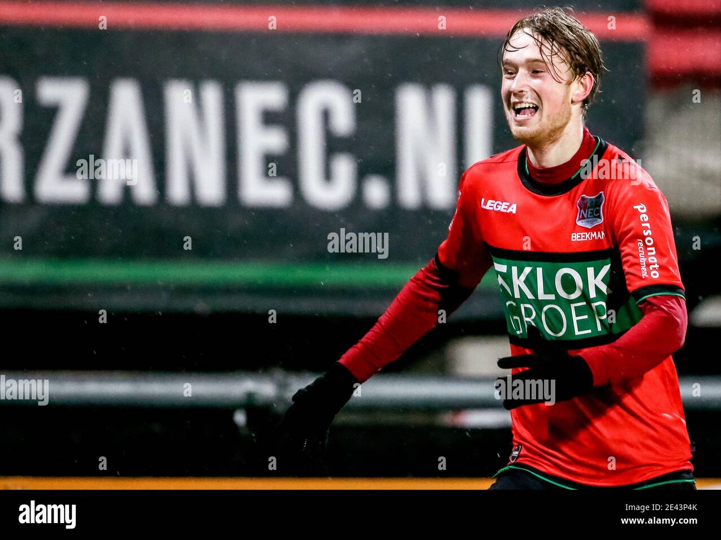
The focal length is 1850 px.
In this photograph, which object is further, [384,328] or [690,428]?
[690,428]

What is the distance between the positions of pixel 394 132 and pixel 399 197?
1.10 ft

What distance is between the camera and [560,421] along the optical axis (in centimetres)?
486

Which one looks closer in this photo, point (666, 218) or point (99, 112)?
point (666, 218)

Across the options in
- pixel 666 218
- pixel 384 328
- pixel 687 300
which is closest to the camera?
pixel 666 218

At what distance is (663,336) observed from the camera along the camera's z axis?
4.23 m

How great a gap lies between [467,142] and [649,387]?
4980mm

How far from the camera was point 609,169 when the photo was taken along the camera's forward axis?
471 cm

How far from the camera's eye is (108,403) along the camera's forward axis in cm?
933

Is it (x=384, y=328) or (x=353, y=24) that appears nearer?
(x=384, y=328)

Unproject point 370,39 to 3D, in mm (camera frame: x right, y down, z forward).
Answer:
(48, -1162, 9320)

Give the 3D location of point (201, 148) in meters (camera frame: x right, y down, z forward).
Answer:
(-0.82, -0.62, 9.48)

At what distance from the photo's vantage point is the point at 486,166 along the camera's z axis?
17.3ft

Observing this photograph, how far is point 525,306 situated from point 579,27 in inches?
31.3

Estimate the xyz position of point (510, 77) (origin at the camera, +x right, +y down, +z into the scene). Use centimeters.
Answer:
(41, -52, 502)

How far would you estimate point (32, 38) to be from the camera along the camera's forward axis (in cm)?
931

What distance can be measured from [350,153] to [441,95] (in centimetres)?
55

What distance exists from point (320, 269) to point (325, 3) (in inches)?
53.1

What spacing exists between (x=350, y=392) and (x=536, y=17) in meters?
1.19

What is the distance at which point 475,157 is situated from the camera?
9548 mm

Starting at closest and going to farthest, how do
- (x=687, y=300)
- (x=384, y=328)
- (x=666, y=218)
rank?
1. (x=666, y=218)
2. (x=384, y=328)
3. (x=687, y=300)

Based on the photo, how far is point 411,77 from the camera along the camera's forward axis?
9.37 meters
